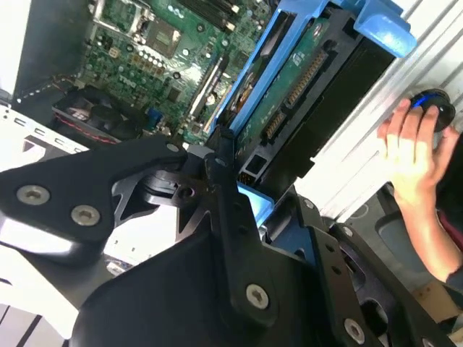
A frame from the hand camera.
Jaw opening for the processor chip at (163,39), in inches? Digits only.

1.7

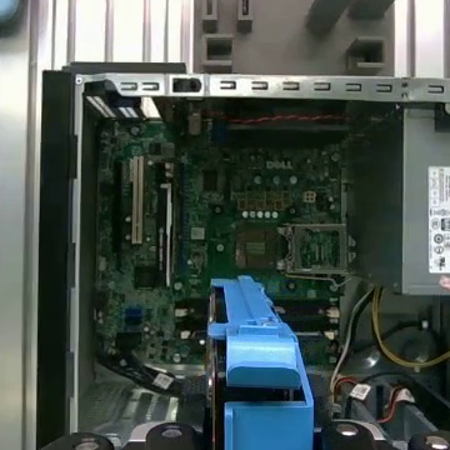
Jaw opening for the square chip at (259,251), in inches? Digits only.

1.8

